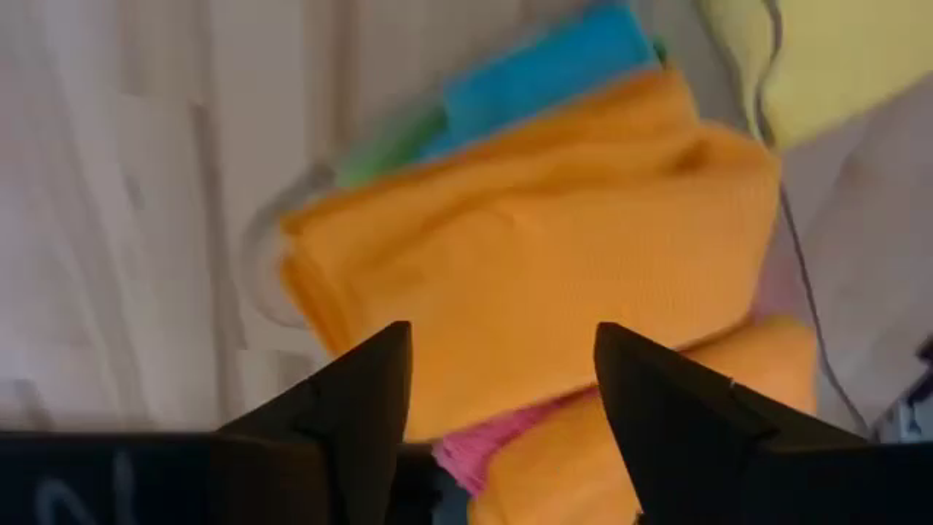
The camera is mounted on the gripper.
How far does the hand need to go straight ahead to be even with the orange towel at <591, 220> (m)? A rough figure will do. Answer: 0.08 meters
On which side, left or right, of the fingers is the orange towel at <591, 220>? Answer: right
